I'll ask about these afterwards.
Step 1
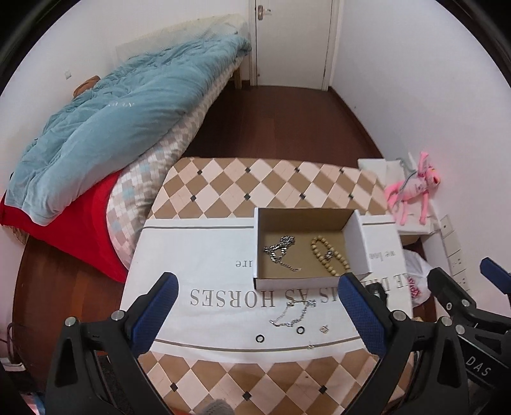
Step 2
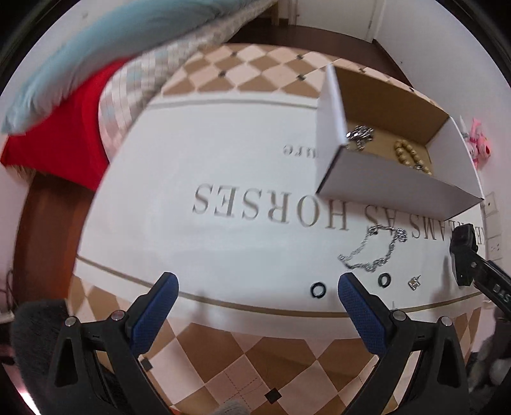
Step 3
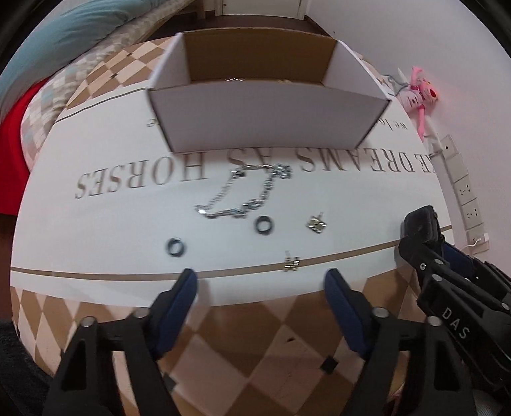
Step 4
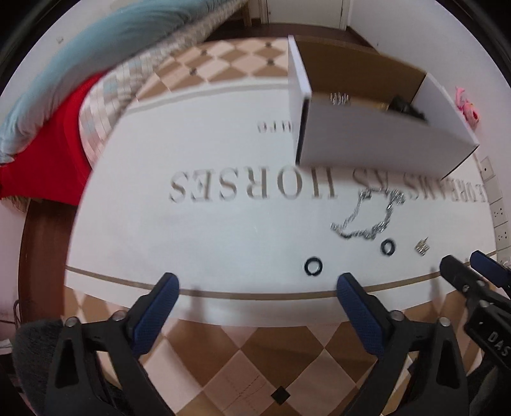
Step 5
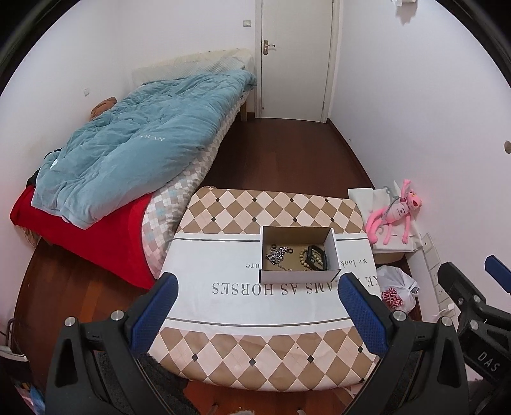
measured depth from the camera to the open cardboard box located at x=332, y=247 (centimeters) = 44.6
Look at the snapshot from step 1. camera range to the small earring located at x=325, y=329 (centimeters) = 27.0
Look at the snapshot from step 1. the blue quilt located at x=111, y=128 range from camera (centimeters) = 36.5
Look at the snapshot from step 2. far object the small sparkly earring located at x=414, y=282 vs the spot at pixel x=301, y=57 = spot at pixel x=301, y=57
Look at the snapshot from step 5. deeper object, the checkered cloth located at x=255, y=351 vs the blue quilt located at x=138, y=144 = blue quilt
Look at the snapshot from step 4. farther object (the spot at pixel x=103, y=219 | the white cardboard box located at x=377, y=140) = spot at pixel x=103, y=219
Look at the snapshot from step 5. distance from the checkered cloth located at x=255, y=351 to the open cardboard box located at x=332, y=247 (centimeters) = 29.6
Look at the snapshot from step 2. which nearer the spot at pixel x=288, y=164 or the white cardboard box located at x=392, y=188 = white cardboard box located at x=392, y=188
